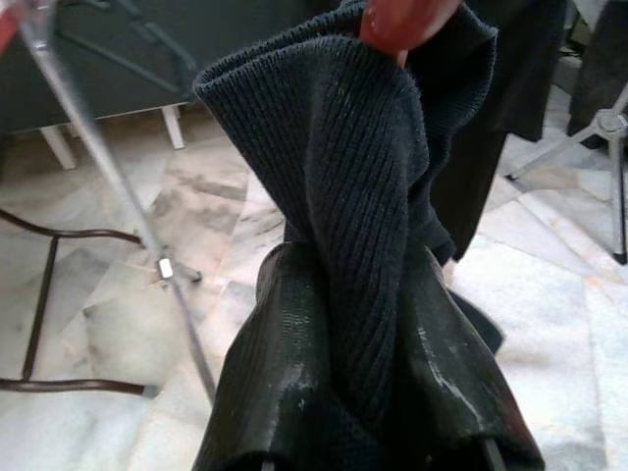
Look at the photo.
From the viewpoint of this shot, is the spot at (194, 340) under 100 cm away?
Yes

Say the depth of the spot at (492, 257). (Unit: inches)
42.8 in

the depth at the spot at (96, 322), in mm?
967 mm

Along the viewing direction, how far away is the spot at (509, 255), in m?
1.092 m

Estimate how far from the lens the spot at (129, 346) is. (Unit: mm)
918 mm

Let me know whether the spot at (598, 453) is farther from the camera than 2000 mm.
No

